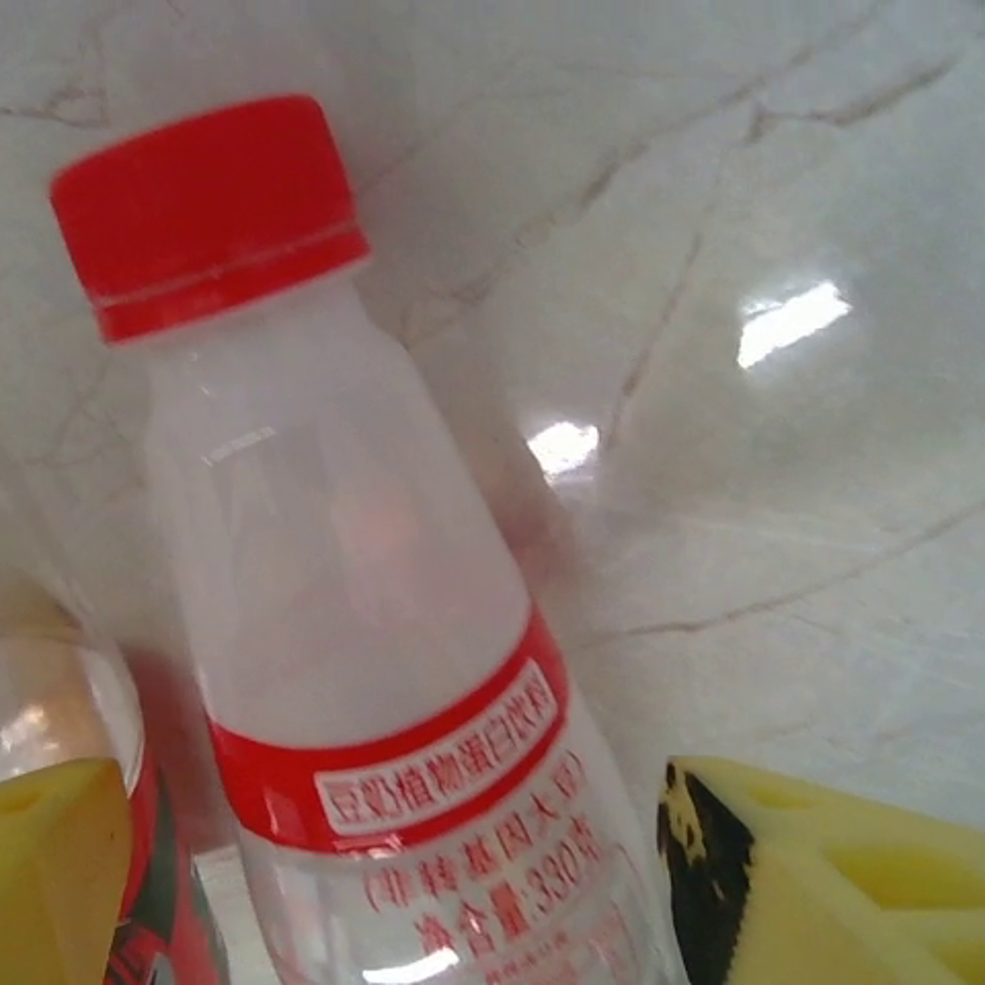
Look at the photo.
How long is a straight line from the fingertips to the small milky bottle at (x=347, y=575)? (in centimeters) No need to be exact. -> 3 cm
